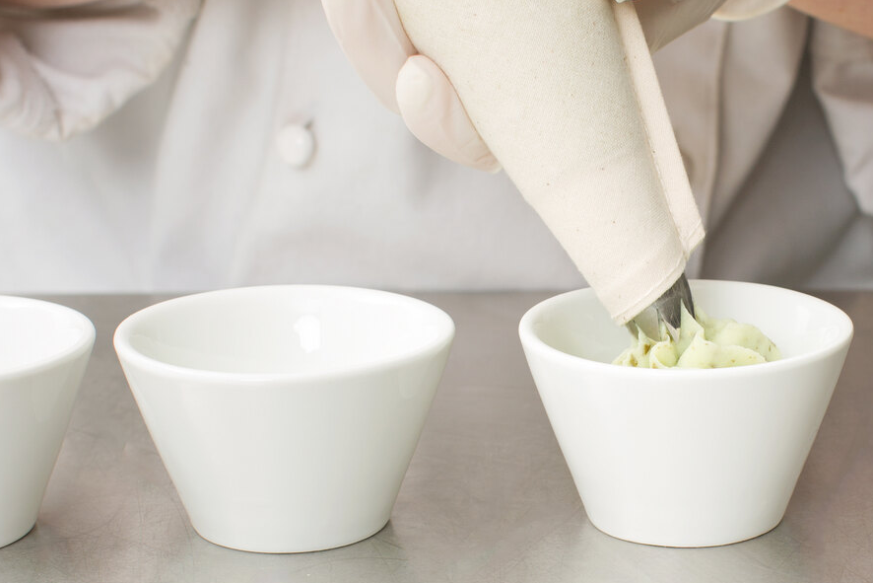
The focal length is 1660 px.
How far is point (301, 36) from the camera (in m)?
0.589
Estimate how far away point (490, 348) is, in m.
0.555
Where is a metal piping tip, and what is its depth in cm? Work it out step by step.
Location: (664, 312)
Endpoints: (634, 336), (690, 288)
Span in the image = sqrt((690 - 634)^2 + (336 - 288)^2) = 74 px
True span ≈ 1.9 cm
Depth = focal length * true span / span in the image = 1660 * 1.9 / 74 = 42.6 cm
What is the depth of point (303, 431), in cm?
39.6
